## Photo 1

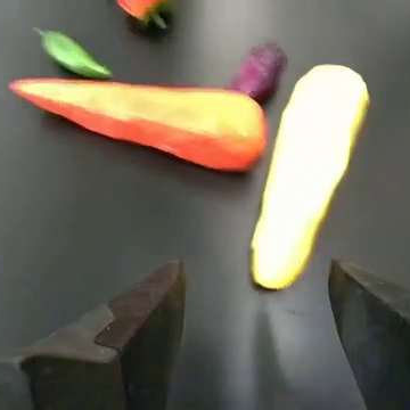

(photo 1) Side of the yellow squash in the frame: right.
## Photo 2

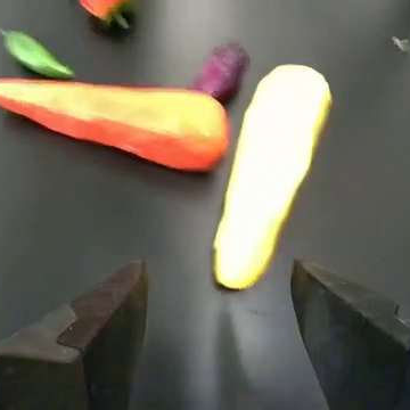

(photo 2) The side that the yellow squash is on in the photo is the right.
